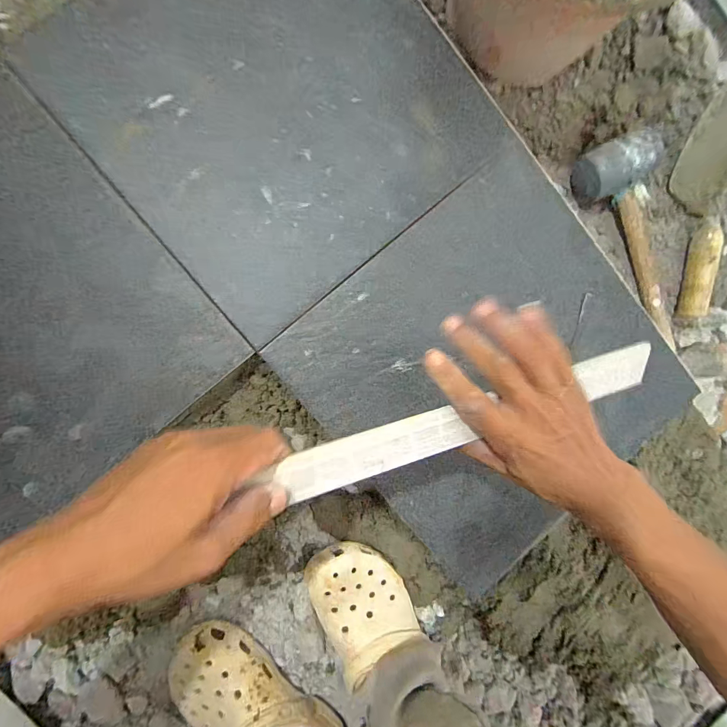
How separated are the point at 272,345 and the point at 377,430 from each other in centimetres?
20.0

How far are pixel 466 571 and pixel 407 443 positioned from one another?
0.276 m

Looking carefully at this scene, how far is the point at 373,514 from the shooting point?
48.0 centimetres

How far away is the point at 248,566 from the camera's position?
46.1 cm

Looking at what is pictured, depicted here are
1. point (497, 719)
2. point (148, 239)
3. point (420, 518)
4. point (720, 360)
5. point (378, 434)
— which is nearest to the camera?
point (378, 434)

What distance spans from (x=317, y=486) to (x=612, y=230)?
53.7 centimetres

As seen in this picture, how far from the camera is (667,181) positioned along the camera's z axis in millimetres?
521

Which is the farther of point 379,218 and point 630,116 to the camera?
point 630,116

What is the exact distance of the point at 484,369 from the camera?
0.274m

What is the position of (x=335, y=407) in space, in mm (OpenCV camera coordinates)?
(-32, 51, 430)

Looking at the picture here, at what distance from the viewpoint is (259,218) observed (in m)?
0.414

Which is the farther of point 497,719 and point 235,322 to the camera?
point 497,719

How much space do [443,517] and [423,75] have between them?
1.685 feet

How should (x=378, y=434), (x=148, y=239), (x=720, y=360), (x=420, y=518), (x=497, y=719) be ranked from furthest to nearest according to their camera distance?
(x=720, y=360) → (x=497, y=719) → (x=420, y=518) → (x=148, y=239) → (x=378, y=434)

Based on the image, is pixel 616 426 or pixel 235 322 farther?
pixel 616 426

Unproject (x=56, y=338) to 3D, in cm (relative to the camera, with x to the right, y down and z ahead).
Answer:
(-32.4, -2.7, 39.5)

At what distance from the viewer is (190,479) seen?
204 millimetres

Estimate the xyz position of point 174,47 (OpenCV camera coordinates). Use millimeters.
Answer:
(-201, -336, 397)

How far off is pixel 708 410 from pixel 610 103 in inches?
19.68

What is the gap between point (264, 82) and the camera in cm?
41.1

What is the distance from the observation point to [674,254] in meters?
0.530

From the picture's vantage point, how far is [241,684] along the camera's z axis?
430 mm

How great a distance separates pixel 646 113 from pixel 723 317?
1.062ft
